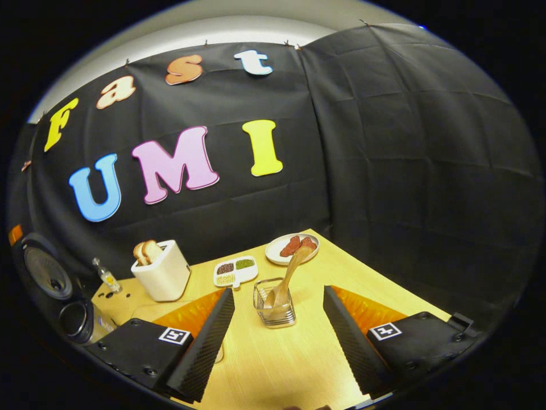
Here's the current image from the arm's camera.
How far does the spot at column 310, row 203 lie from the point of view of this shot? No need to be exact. 103 cm
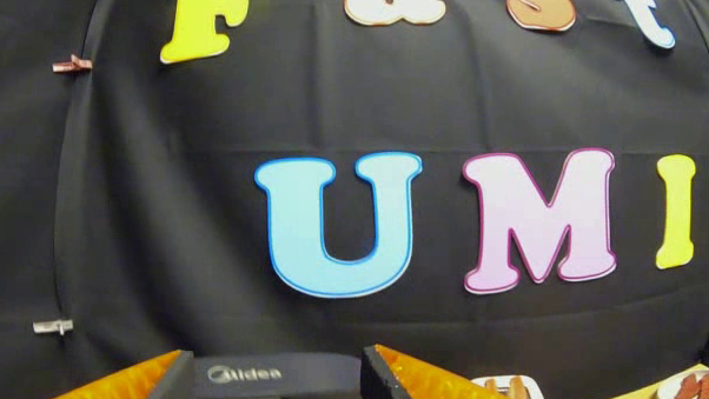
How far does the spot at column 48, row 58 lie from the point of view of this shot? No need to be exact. 64 cm
